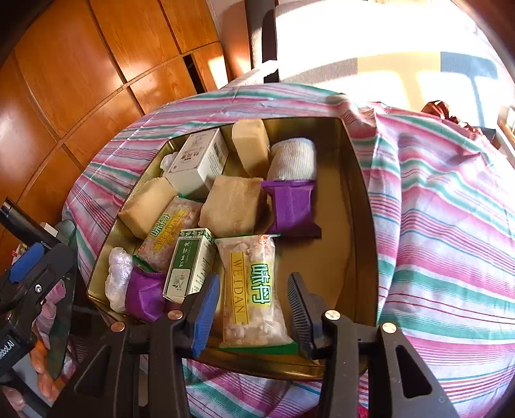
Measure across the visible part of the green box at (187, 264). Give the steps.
Physical size ≈ 4.0 cm
Endpoints: (170, 260), (211, 271)
Size in the image = √((211 - 170)² + (271 - 260)²) = 42 px
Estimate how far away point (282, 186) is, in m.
0.187
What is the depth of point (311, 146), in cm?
21.5
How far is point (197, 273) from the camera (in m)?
0.163
